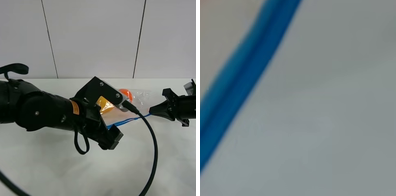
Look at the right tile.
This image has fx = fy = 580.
The strip at pixel (237, 82) has a depth from the camera of 299 millimeters.
Looking through the camera, the surface at (216, 158) is about 280 millimeters away.
The estimated distance from the surface at (216, 158) to the strip at pixel (237, 82) is 42 millimeters.
